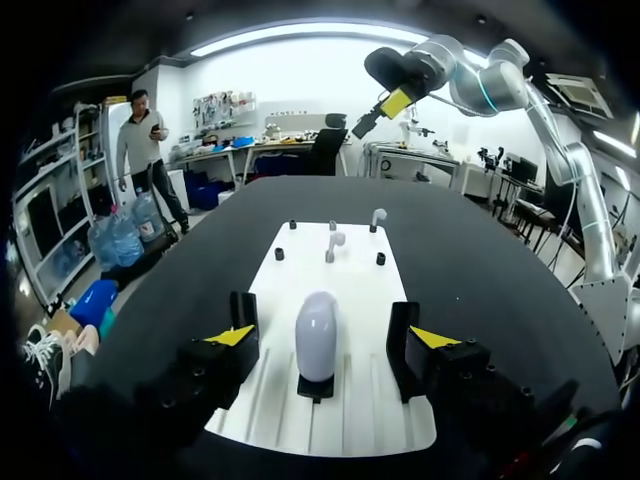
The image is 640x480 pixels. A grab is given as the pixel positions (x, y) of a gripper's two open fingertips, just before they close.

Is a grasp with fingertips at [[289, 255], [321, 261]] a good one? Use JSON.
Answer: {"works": false, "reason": "misses"}

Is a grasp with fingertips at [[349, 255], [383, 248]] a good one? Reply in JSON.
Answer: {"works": false, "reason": "finger_hits_object"}

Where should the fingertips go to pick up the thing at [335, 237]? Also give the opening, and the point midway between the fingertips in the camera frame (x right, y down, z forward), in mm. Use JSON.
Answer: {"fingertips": [[319, 251], [351, 258]], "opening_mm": 40, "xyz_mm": [1, 4, 246]}

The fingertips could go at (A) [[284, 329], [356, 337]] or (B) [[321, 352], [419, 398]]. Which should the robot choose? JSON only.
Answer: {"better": "A", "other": "finger_hits_object"}

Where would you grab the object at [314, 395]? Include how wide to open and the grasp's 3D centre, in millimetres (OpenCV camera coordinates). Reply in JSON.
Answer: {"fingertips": [[282, 346], [353, 350]], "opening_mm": 46, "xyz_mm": [-11, 63, 126]}

